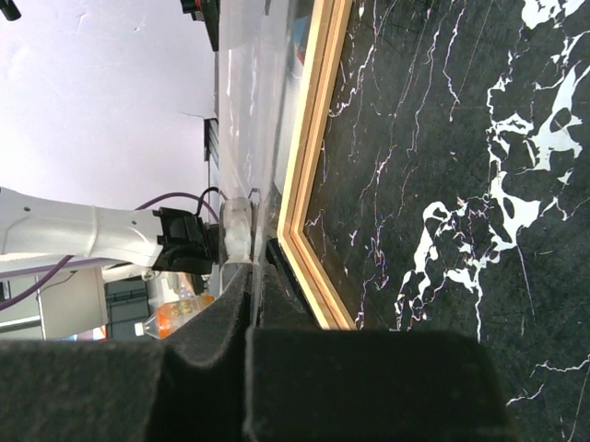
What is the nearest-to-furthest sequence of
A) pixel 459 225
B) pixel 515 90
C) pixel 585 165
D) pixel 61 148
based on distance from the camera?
pixel 585 165
pixel 515 90
pixel 459 225
pixel 61 148

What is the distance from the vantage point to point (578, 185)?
6.21 inches

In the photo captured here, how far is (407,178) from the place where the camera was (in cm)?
25.2

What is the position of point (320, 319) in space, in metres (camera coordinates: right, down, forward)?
(0.022, 0.088, 0.356)

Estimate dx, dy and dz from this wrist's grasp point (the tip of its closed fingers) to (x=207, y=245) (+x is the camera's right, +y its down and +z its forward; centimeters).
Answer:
(-11.0, 1.6, 41.7)

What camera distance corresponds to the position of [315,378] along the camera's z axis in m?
0.031

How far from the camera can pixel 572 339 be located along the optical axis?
0.549ft

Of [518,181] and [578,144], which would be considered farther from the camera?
[518,181]

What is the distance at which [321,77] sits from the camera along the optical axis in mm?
317

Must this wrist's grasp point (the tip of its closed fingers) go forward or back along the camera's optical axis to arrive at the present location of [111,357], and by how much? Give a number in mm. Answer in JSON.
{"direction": "back", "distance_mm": 117}

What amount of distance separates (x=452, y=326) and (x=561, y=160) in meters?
0.110

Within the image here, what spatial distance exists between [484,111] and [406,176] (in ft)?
0.221

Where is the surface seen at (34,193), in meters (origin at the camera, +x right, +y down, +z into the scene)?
(-0.515, -0.054, 0.764)

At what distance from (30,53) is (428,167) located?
67.4 centimetres

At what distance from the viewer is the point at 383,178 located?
27.5cm

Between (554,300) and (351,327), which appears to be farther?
(351,327)

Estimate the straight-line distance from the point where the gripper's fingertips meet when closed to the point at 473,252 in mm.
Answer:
123

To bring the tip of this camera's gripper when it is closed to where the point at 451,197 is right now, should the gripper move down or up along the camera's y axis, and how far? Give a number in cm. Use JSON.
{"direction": "up", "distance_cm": 3.2}

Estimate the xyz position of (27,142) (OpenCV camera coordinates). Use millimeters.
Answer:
(-485, -143, 699)

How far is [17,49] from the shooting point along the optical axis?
0.608 m

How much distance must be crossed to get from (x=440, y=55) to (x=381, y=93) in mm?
56

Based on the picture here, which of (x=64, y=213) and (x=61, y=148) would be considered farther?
(x=61, y=148)

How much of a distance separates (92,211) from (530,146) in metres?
0.465

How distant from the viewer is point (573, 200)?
160 millimetres

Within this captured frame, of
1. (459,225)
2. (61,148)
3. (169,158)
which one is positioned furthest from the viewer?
(169,158)

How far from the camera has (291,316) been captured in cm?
9.1

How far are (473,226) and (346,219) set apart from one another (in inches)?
5.22
